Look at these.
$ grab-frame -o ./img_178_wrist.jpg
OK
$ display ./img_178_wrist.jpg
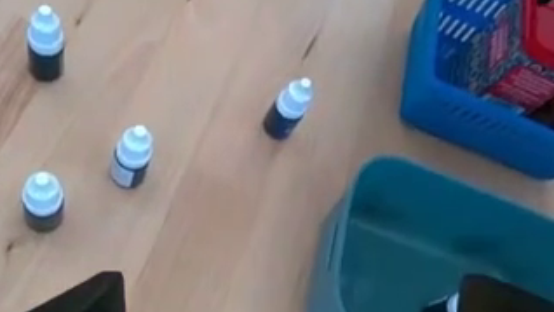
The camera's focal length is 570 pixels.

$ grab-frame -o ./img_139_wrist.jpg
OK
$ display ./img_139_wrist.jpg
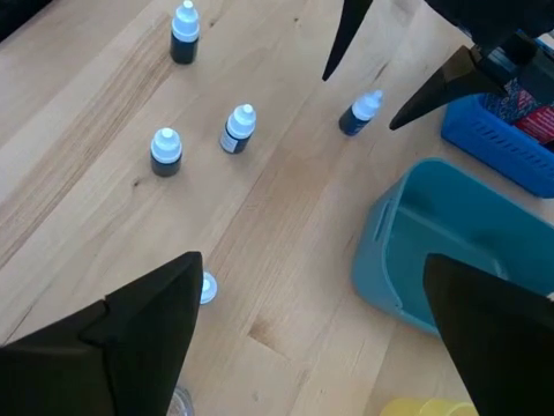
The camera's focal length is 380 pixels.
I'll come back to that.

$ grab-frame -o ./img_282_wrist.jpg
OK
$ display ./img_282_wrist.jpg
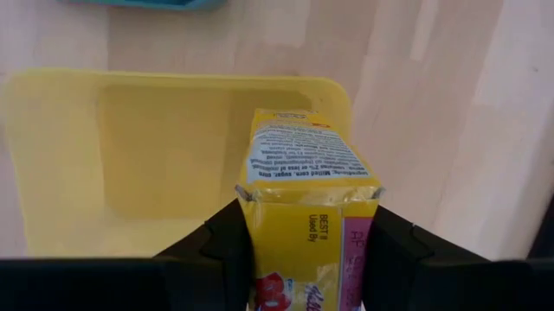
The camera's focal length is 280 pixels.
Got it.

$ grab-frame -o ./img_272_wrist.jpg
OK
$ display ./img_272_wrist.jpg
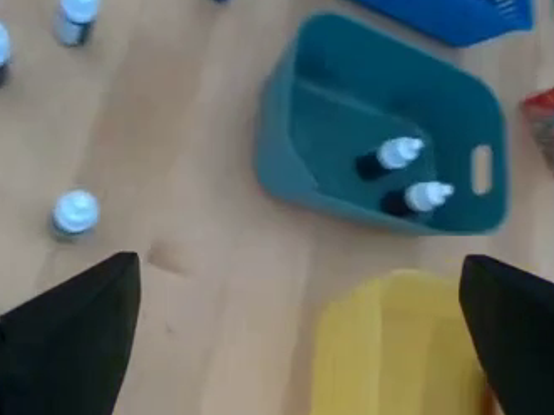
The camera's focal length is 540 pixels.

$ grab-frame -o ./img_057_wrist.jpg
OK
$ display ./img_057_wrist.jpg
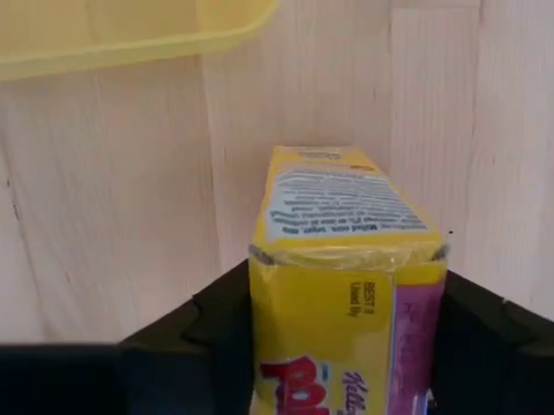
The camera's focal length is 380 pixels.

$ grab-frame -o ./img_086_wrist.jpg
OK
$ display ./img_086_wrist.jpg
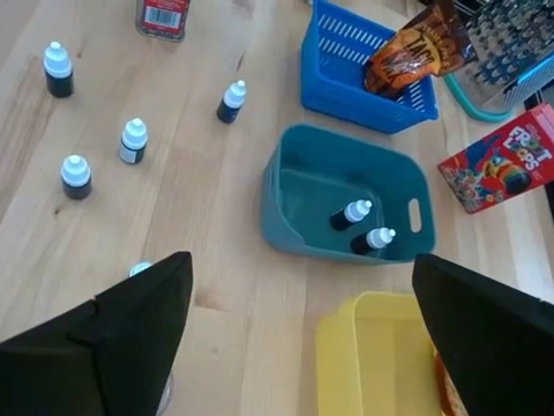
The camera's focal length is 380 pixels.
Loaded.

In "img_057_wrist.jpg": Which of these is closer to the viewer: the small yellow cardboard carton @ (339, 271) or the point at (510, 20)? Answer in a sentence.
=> The small yellow cardboard carton @ (339, 271) is in front.
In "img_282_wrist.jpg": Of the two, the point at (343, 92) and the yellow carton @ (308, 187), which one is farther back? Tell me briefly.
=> The point at (343, 92), I'd say.
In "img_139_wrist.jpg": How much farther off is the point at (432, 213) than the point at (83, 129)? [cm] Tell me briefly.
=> By about 5.0 cm.
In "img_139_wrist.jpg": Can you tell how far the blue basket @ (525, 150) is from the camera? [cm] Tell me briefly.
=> About 29.5 cm from the camera.
